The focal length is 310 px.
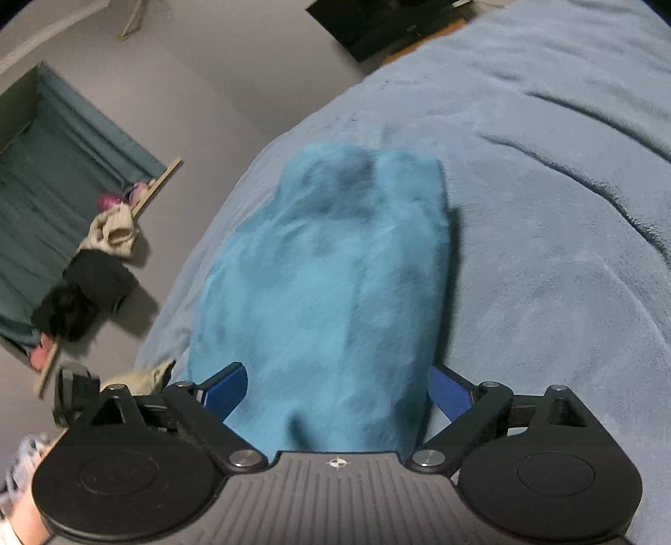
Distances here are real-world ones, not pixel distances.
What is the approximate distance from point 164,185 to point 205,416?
223.5cm

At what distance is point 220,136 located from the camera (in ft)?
7.129

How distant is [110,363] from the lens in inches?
56.70

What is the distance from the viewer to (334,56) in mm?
1640

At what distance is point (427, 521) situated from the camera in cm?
3.9

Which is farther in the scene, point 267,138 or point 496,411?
point 267,138

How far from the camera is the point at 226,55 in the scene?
5.789 ft

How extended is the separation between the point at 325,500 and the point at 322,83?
7.531ft

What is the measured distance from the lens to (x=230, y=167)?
2224mm

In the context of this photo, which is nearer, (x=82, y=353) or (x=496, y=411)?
(x=496, y=411)

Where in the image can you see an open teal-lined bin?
[54, 176]

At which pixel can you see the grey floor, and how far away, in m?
[209,83], 2.025 m

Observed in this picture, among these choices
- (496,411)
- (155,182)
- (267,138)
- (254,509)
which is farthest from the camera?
(267,138)

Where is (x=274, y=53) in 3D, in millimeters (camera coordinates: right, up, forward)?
(-456, 1607, 1701)

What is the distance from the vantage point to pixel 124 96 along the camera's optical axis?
157.6 cm

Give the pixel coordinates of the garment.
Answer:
(336, 293)

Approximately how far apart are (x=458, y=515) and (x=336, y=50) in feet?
7.198

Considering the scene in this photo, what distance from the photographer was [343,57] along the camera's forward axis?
163.1 centimetres

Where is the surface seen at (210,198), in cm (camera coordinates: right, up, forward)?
(-94.6, 63.0, 208.5)

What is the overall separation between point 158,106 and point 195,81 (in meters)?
0.438

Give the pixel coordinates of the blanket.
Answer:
(565, 208)
